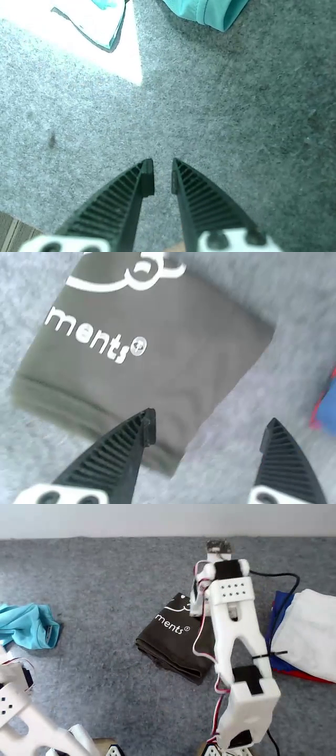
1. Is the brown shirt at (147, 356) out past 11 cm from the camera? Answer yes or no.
yes
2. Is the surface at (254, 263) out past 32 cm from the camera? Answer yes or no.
no
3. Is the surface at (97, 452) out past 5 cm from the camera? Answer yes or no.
yes
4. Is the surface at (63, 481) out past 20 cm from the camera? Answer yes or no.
no
